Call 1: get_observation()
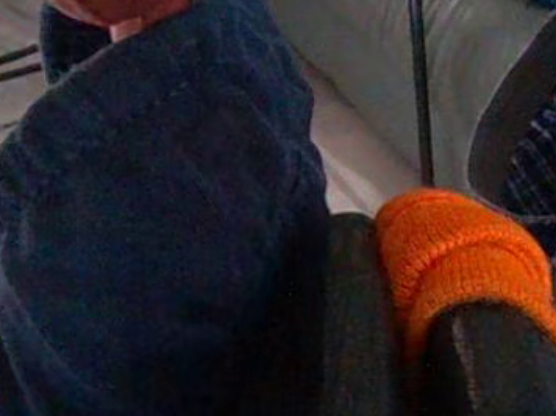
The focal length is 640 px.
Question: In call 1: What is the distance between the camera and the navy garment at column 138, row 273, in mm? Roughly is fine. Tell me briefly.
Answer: Around 72 mm.

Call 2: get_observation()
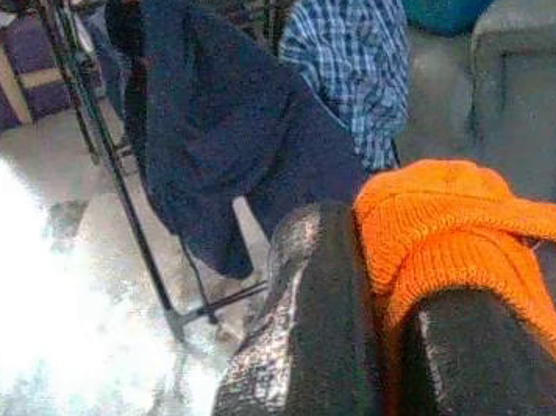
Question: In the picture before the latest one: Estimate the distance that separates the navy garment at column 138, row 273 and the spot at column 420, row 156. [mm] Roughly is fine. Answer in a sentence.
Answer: I get 850 mm.

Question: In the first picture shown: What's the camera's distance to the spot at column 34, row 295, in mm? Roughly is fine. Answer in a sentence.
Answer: It's 73 mm away.

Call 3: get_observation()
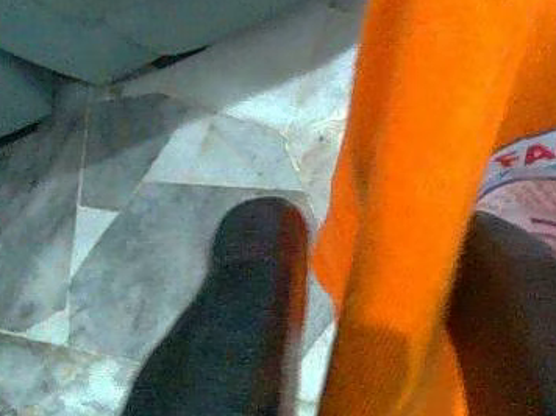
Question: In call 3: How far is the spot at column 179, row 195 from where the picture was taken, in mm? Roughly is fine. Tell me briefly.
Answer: 1037 mm, roughly.

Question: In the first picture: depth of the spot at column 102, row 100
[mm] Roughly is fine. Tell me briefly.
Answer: About 76 mm from the camera.

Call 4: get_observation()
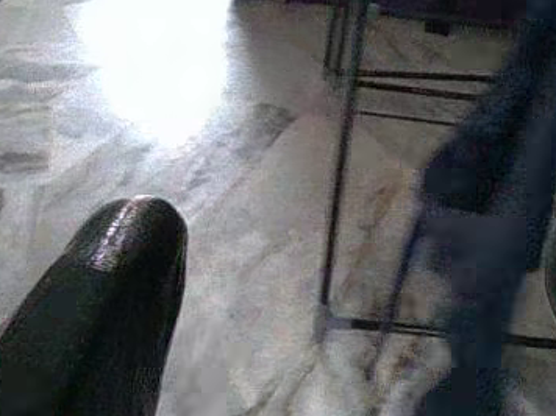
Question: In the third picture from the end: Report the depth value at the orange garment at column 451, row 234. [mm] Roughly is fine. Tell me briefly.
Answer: Looks like 74 mm.

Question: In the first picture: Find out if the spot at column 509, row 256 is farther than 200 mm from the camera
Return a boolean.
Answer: false

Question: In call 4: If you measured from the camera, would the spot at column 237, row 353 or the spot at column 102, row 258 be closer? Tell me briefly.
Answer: Should be the spot at column 102, row 258.

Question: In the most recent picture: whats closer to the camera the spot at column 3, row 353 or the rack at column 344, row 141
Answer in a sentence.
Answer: The spot at column 3, row 353 is closest.

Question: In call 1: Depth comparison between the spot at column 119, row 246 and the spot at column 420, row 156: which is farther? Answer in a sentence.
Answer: The spot at column 420, row 156 lies farther out.

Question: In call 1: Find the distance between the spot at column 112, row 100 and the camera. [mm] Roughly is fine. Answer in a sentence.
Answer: It's about 76 mm away.

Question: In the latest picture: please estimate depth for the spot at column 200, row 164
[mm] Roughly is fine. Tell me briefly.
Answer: Estimated at 1253 mm.

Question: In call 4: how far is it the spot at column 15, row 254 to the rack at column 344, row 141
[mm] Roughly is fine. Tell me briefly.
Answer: About 561 mm.

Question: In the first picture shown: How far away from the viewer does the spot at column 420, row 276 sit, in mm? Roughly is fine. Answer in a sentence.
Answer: It's roughly 70 mm from the lens.

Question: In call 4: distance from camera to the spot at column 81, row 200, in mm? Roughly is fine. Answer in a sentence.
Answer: It's roughly 1149 mm from the lens.

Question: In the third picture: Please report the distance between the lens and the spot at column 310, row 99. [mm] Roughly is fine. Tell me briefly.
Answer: 964 mm, roughly.

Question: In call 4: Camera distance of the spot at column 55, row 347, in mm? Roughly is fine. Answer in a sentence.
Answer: It's about 65 mm away.

